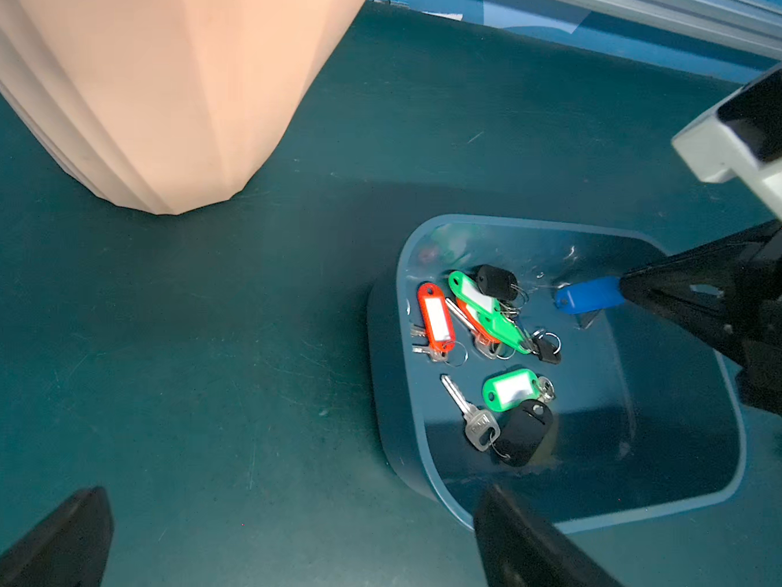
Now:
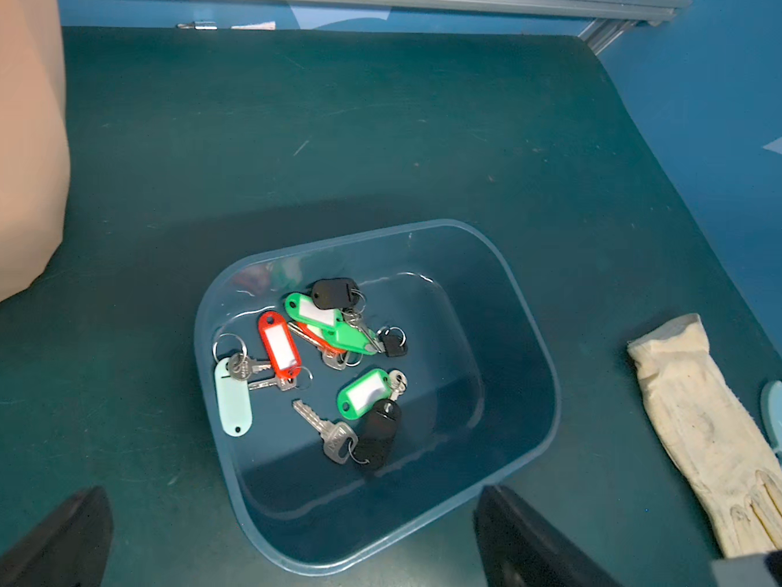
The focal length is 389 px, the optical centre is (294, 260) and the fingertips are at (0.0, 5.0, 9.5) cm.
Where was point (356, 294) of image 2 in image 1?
[515, 290]
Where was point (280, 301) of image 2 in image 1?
[442, 275]
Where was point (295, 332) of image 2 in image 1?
[451, 309]
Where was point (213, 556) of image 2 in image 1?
[350, 495]
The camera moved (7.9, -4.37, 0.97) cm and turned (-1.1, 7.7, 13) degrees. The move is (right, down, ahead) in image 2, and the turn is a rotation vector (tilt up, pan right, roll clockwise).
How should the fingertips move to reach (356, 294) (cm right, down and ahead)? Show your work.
In image 1: (515, 290)
Lens distortion: small
Without the rotation = (515, 290) rotated by (1.1, -7.7, -13) degrees = (451, 239)
Shift in x = 451 − 356 = 95 px
Pixels from centre = 451 − 294 = 157 px
Depth = (focal length × move right − pixels from centre × move ahead) ÷ shift = (389 × 7.9 − 157 × 0.97) ÷ 95 = (3073.1 − 152.29) ÷ 95 = 2920.81 ÷ 95 = 30.7 cm
Right of the camera ≈ 4.8 cm
Down from the camera ≈ 2.5 cm
From the fingertips = (right, down, depth) − fingertips = (4.8, 2.5, 30.7) − (0.0, 5.0, 9.5) = (4.8, -2.5, 21.2) cm
If I closed now, would that point be between the fingertips? no
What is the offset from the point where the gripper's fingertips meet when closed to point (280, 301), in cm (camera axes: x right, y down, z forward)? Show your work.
In image 1: (442, 275)
Lens distortion: small
Without the rotation = (442, 275) rotated by (1.1, -7.7, -13) degrees = (384, 241)
Shift in x = 384 − 280 = 104 px
Pixels from centre = 384 − 294 = 90 px
Depth = (focal length × move right − pixels from centre × move ahead) ÷ shift = (389 × 7.9 − 90 × 0.97) ÷ 104 = (3073.1 − 87.3) ÷ 104 = 2985.8 ÷ 104 = 28.7 cm
Right of the camera ≈ -1.1 cm
Down from the camera ≈ 2.8 cm
From the fingertips = (right, down, depth) − fingertips = (-1.1, 2.8, 28.7) − (0.0, 5.0, 9.5) = (-1.1, -2.2, 19.2) cm
If I closed now, would that point be between the fingertips? no
